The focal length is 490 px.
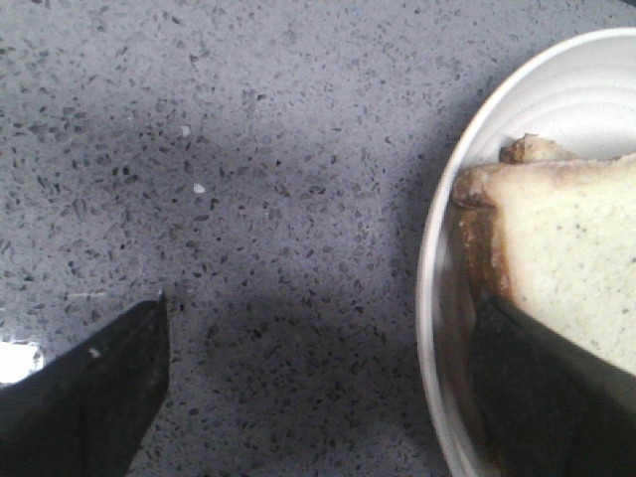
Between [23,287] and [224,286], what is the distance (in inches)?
1.99

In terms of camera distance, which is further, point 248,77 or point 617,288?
point 248,77

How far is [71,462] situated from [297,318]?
81 millimetres

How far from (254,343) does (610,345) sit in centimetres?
9.6

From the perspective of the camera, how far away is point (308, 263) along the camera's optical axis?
15.0 centimetres

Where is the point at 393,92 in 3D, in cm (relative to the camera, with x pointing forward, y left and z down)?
(16.6, -2.5, -4.2)

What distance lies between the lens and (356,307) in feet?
0.502

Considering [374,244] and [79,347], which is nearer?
[79,347]

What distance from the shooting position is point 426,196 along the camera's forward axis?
166 mm

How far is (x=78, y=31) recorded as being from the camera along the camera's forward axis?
13.7 centimetres

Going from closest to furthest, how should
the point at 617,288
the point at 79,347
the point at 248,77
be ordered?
the point at 79,347 < the point at 617,288 < the point at 248,77

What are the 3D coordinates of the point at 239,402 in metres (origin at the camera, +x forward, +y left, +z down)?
(0.138, 0.022, 0.053)

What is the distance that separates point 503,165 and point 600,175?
2.7cm

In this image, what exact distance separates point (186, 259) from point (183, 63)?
0.191 ft

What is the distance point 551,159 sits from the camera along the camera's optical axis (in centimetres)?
15.9

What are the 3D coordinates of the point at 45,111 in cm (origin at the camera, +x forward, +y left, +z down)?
(13.2, 7.4, -2.8)

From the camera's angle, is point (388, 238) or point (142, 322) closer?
point (142, 322)

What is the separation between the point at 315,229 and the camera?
0.498ft

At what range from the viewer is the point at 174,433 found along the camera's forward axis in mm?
132

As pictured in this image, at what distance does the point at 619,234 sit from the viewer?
132 millimetres

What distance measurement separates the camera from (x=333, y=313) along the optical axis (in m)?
0.150

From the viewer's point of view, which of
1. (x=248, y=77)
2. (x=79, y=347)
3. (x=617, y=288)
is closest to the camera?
(x=79, y=347)
